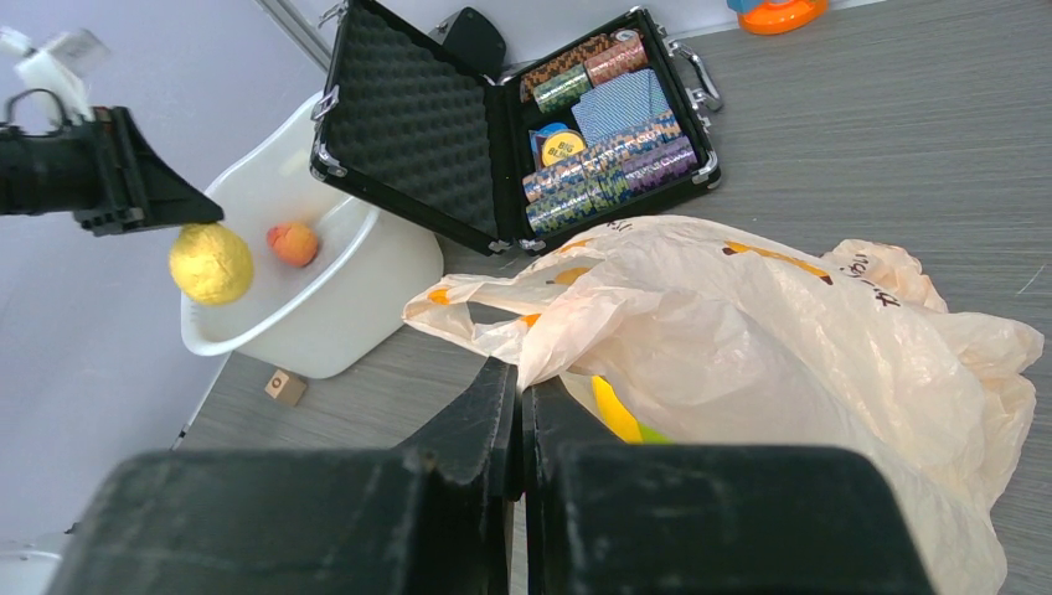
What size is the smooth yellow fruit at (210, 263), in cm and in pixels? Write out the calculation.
Real span ~ 7.7 cm
Opposite edges: (209, 225), (213, 305)
Span in pixels = sqrt((213 - 209)**2 + (305 - 225)**2) = 80 px
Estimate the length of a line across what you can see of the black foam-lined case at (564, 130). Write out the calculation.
Real span ~ 35.3 cm
Opposite edges: (316, 123), (707, 135)
Span in pixels = sqrt((707 - 316)**2 + (135 - 123)**2) = 391 px
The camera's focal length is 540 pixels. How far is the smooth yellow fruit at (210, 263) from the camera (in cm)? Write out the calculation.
Depth = focal length * real span / span in pixels = 540 * 7.7 / 80 = 52.0 cm
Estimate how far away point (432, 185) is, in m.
0.53
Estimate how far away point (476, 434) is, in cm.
8.6
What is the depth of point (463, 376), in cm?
55.0
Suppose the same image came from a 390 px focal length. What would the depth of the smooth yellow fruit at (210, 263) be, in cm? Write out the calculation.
Depth = focal length * real span / span in pixels = 390 * 7.7 / 80 = 37.5 cm
